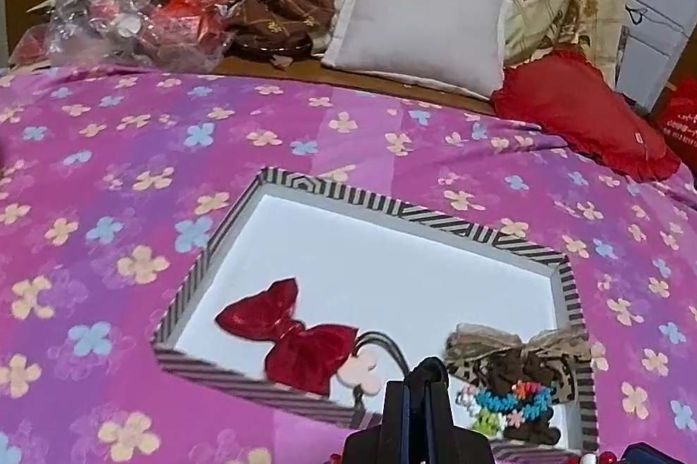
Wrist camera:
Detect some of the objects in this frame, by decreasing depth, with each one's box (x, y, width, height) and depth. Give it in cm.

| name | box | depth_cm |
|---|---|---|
| red pillow | [491, 46, 188, 134] | 82.2 |
| brown scrunchie | [482, 350, 77, 46] | 33.2 |
| blue beaded bracelet | [475, 389, 44, 25] | 31.9 |
| blue beaded bracelet | [520, 388, 32, 33] | 31.2 |
| brown scrunchie | [503, 408, 58, 38] | 30.9 |
| red bow hair clip | [216, 278, 141, 119] | 29.3 |

